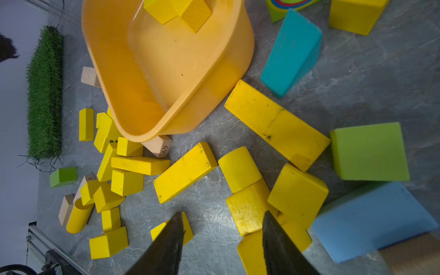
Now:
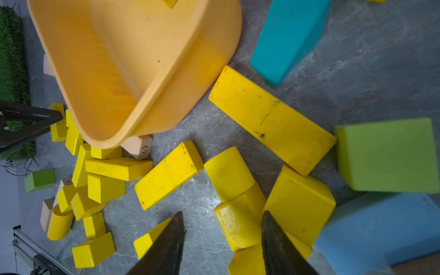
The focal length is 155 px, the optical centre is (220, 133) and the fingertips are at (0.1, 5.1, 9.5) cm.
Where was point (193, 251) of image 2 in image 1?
[203, 244]
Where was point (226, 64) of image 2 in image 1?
[240, 78]
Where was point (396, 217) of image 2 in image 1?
[380, 205]
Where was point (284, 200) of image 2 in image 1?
[286, 190]
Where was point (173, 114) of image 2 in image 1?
[194, 118]
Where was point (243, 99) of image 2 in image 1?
[253, 107]
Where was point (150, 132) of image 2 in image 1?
[174, 132]
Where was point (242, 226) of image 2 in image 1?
[250, 213]
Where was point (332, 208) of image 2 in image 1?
[326, 195]
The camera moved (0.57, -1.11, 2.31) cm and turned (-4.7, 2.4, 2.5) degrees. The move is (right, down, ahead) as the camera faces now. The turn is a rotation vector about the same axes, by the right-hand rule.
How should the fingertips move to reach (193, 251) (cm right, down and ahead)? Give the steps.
Match in image 1: (203, 244)
Lens distortion: small
Without the rotation = (203, 244) rotated by (4.7, -2.4, -2.5) degrees = (202, 227)
Shift in y = 227 − 251 = -24 px
Pixels from centre = 227 − 133 = 94 px
Depth = (focal length × move down − pixels from centre × move ahead) / shift = (155 × (-1.11) − 94 × 2.31) / (-24) = (-172.05 − 217.14) / (-24) = -389.19 / (-24) = 16.2 cm
Right of the camera ≈ -2.9 cm
Down from the camera ≈ 11.5 cm
From the fingertips = (right, down, depth) − fingertips = (-2.9, 11.5, 16.2) − (0.1, 5.1, 9.5) = (-3.0, 6.4, 6.7) cm
Between the fingers? no
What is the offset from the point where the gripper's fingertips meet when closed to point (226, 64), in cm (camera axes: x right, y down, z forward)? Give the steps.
Match in image 1: (240, 78)
Lens distortion: small
Without the rotation = (240, 78) rotated by (4.7, -2.4, -2.5) degrees = (231, 63)
Shift in x = 231 − 226 = 5 px, too small to triangulate
Estimated depth ≈ 12.5 cm
Right of the camera ≈ 0.4 cm
Down from the camera ≈ -5.3 cm
From the fingertips = (right, down, depth) − fingertips = (0.4, -5.3, 12.5) − (0.1, 5.1, 9.5) = (0.3, -10.4, 3.0) cm
Between the fingers? no
